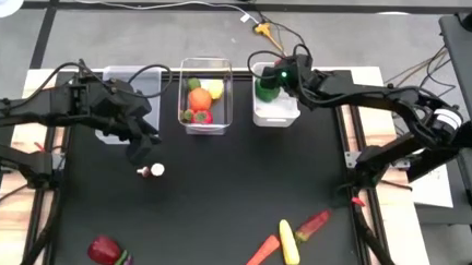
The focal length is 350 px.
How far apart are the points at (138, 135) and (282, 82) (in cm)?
47.1
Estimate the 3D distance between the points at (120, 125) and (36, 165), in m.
0.302
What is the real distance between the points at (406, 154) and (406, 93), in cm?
16.7
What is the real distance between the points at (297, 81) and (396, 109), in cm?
23.7
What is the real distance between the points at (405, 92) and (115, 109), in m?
0.584
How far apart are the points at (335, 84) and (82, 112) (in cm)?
57.3
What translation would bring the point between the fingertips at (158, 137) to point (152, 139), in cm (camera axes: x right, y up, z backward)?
-1.1, -0.1, 4.4
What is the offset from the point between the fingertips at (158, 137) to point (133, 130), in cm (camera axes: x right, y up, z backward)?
-4.7, 2.0, 8.1
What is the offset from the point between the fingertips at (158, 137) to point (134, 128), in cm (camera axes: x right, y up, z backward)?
-4.4, 2.5, 8.8
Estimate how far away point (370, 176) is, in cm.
91.8
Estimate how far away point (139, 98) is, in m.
0.755
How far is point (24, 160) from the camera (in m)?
0.868
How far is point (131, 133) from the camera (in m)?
0.772
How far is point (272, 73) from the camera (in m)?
0.977
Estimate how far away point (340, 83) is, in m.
0.816
